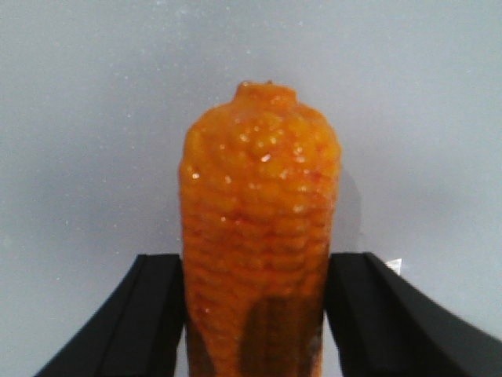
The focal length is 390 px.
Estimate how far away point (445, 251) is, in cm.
13.1
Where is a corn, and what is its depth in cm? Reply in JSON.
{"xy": [260, 164], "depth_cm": 8.7}
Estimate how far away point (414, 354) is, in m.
0.078
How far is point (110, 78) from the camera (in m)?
0.132
